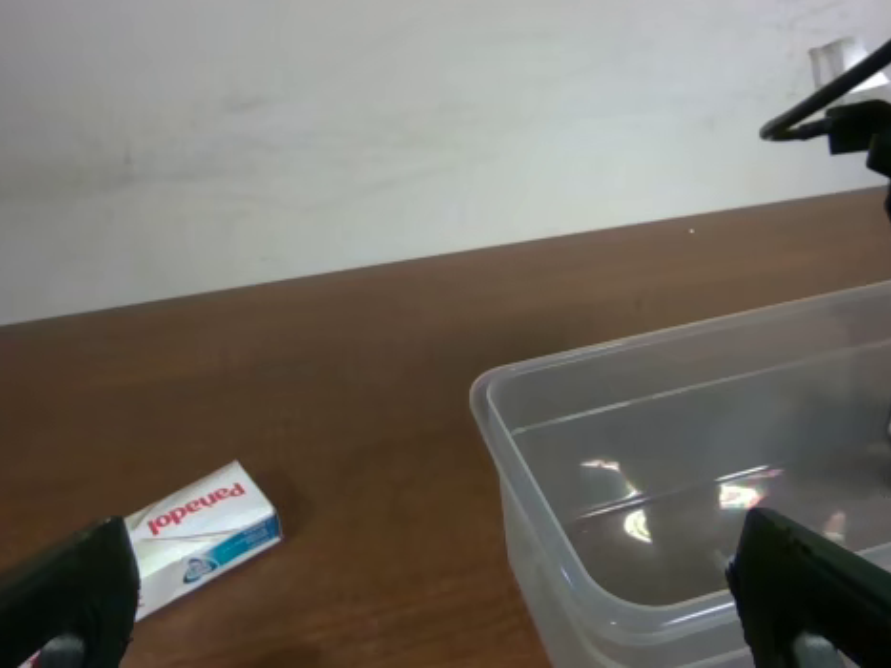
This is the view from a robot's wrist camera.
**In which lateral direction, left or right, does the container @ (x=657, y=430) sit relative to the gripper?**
Right

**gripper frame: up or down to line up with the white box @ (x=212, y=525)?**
Down

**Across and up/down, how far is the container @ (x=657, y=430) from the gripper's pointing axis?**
Right 10 centimetres; down 10 centimetres

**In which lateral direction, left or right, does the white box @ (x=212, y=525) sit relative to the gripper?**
Left

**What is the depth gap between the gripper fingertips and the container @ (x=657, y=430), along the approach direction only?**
18 centimetres

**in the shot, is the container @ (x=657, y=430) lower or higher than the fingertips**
Higher

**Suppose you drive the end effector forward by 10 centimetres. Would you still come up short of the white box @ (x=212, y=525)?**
Yes

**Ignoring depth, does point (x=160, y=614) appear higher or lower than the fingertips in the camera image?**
Lower

